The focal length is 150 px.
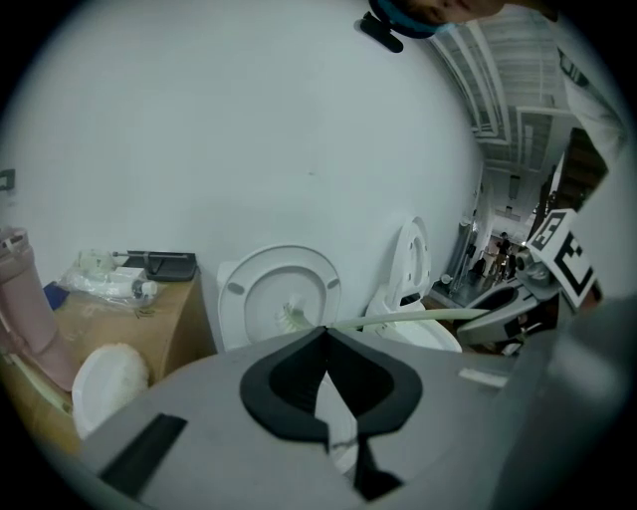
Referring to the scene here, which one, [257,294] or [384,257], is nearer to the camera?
[257,294]

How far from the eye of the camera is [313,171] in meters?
0.556

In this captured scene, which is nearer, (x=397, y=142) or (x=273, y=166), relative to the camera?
(x=273, y=166)

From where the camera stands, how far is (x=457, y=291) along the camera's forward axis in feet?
5.316

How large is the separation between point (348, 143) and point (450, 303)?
2020 millimetres

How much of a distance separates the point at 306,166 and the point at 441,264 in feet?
6.429

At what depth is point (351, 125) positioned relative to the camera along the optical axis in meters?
0.545

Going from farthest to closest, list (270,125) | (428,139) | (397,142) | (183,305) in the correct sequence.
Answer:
(428,139) > (397,142) > (270,125) > (183,305)

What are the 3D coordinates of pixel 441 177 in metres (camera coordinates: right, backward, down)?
(1.034, -1.001, -0.656)

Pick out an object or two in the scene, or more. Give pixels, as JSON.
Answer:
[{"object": "handle", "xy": [420, 316]}]

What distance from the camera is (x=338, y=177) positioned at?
61.3 centimetres

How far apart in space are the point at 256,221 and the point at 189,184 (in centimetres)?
26.8

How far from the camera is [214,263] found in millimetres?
503

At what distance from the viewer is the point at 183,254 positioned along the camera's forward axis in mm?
420

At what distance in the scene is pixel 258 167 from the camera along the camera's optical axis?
0.464 metres

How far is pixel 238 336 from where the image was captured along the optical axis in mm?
351

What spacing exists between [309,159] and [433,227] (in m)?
1.248

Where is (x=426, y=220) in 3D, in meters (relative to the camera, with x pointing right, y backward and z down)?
(0.864, -1.065, -0.274)
